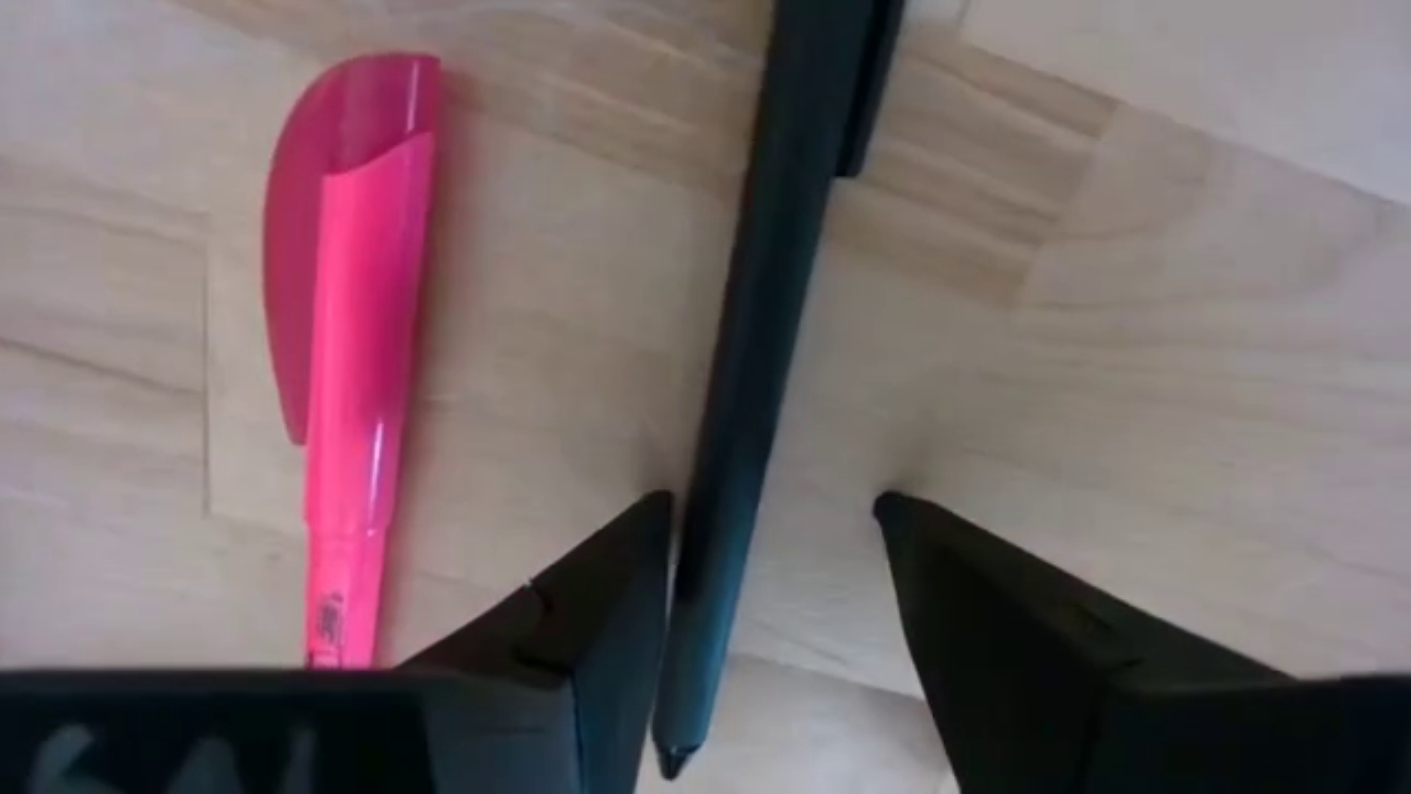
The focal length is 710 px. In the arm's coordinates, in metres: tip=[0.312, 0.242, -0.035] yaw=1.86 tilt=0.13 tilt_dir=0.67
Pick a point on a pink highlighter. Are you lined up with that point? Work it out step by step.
Pink highlighter: pixel (349, 168)
Where the gripper would land: (778, 520)
Gap right in the picture ≈ -0.053 m
Gap up in the picture ≈ 0.052 m
Picture right, in the arm's axes = (cos(yaw), sin(yaw)) = (cos(1.86), sin(1.86)) = (-0.285, 0.958)
Picture up, in the arm's axes = (-sin(yaw), cos(yaw)) = (-0.958, -0.285)
Move = gap right × picture right + gap up × picture up = -0.053 × (-0.285, 0.958) + 0.052 × (-0.958, -0.285) = (-0.035, -0.066) m
Goal = tip + move = (0.312, 0.242) + (-0.035, -0.066) = (0.277, 0.176) m
Length of the move = √((-0.035)² + (-0.066)²) = 0.075 m
Lined up (within 0.02 m)? 0.075 ≥ 0.02, so no
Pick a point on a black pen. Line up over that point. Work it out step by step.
Black pen: pixel (737, 442)
Where the gripper would land: (778, 520)
Gap right in the picture ≈ -0.007 m
Gap up in the picture ≈ 0.017 m
Picture right, in the arm's axes = (cos(yaw), sin(yaw)) = (cos(1.86), sin(1.86)) = (-0.285, 0.958)
Picture up, in the arm's axes = (-sin(yaw), cos(yaw)) = (-0.958, -0.285)
Move = gap right × picture right + gap up × picture up = -0.007 × (-0.285, 0.958) + 0.017 × (-0.958, -0.285) = (-0.014, -0.012) m
Goal = tip + move = (0.312, 0.242) + (-0.014, -0.012) = (0.298, 0.230) m
Length of the move = √((-0.014)² + (-0.012)²) = 0.018 m
Lined up before the move (within 0.02 m)? 0.018 < 0.02, so yes
